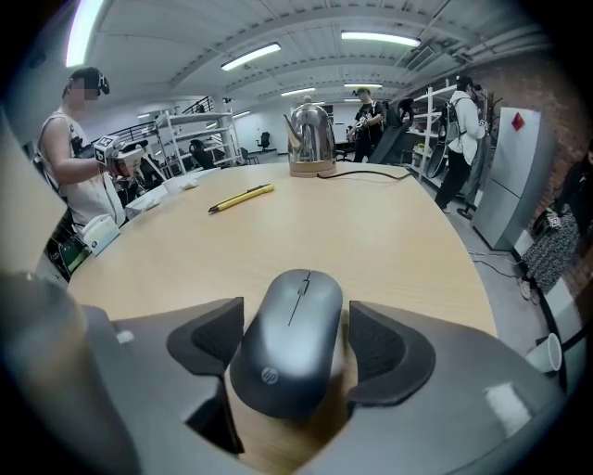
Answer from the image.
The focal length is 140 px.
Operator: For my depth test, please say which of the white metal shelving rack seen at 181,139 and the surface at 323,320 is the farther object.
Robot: the white metal shelving rack seen at 181,139
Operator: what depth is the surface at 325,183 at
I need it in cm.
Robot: about 34.5cm
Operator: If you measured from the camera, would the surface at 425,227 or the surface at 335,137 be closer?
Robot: the surface at 425,227
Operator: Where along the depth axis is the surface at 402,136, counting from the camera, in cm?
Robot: about 49.7cm
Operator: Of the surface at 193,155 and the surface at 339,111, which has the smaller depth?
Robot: the surface at 193,155
